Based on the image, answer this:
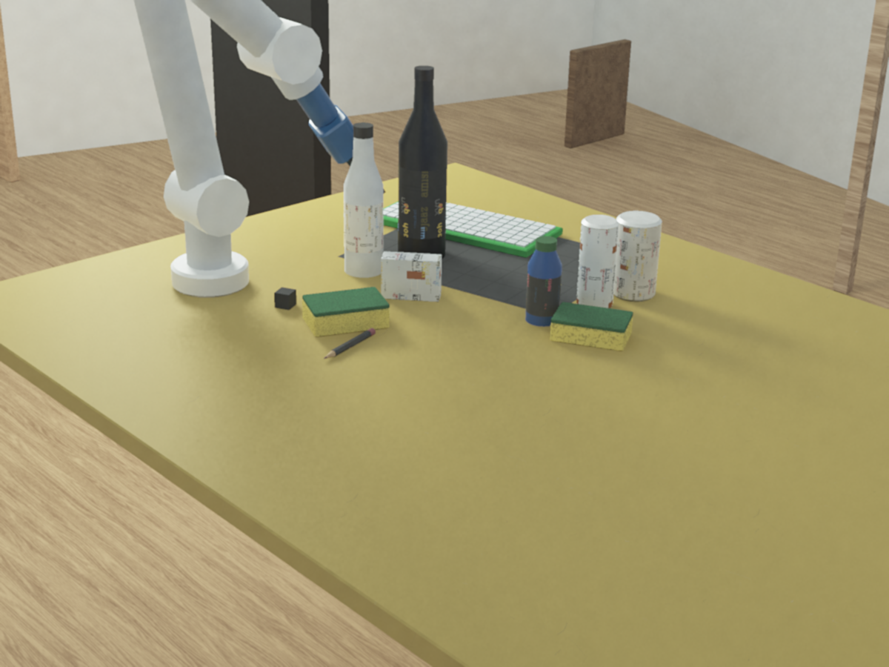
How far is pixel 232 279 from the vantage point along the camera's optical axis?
2.001m

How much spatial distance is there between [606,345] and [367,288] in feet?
1.155

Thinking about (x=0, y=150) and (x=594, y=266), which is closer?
(x=594, y=266)

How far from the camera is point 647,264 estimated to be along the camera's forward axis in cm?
199.1

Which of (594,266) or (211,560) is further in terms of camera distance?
(211,560)

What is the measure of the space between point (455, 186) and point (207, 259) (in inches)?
25.27

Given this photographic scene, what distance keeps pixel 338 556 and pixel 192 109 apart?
30.43 inches

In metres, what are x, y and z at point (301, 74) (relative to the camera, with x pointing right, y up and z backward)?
(-0.210, 0.381, -2.003)

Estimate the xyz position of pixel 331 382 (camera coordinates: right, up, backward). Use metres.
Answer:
(-0.146, -0.064, -1.754)

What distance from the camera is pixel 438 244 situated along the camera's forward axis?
214.1 cm

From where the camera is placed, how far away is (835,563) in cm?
139.9

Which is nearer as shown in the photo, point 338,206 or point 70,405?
point 70,405

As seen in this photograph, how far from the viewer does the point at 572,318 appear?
73.78 inches

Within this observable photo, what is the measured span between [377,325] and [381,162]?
10.942ft

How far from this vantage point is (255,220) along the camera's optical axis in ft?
7.569

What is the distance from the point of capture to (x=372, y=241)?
2.062 m

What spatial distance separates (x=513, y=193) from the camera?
8.084 ft
